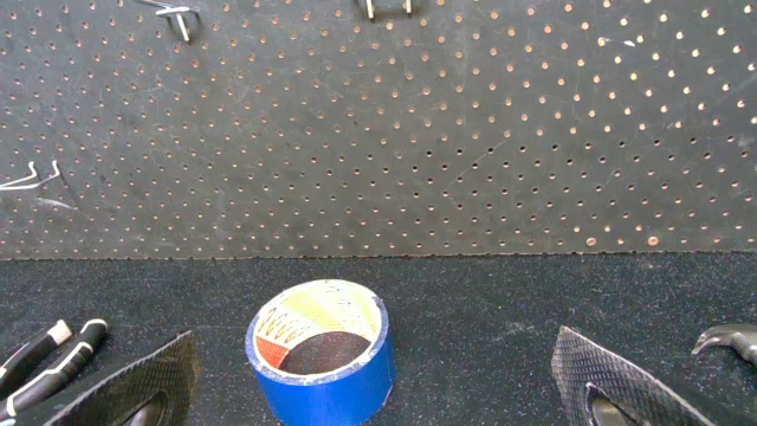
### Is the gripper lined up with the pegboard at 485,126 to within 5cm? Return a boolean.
False

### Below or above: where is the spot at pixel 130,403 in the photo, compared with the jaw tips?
In the photo, the spot at pixel 130,403 is below the jaw tips.

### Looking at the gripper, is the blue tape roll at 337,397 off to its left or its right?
The blue tape roll at 337,397? left.

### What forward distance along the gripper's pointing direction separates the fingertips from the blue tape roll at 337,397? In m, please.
0.070m or so.

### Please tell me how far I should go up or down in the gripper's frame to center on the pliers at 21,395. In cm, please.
It's 16.1cm down.

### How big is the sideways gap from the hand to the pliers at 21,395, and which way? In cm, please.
Approximately 24.7cm to the left.

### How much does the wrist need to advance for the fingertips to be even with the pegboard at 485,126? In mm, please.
The pegboard at 485,126 is 238mm ahead.

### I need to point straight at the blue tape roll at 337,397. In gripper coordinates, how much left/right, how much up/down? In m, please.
Go 0.024m to the left and 0.119m down.

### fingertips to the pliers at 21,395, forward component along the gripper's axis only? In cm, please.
The pliers at 21,395 is 9.8cm ahead.

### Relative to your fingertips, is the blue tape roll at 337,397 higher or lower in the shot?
The blue tape roll at 337,397 is lower in the shot.

